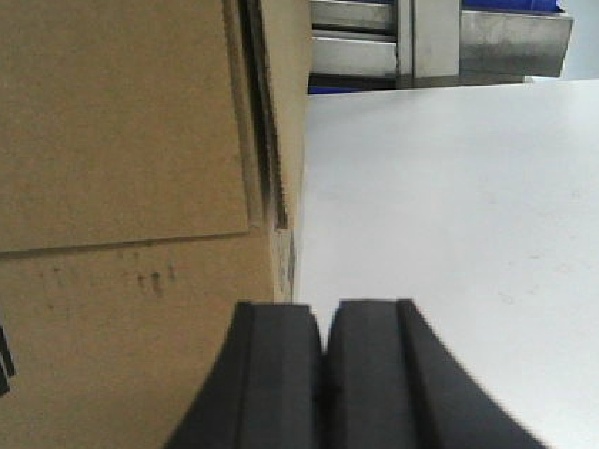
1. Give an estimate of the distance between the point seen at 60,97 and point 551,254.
~327 millimetres
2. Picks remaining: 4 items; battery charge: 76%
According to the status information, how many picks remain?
There are 4 items remaining to be picked.
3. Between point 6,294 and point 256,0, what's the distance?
~147 millimetres
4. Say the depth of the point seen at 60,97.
~234 millimetres
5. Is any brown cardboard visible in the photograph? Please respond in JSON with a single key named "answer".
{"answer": "yes"}
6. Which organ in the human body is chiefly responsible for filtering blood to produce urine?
The kidney
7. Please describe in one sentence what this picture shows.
The picture shows a brown cardboard structure on the left beside a plain white surface, with dark gripper fingers at the bottom edge and metallic objects in the background.
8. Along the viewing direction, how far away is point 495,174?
~548 millimetres
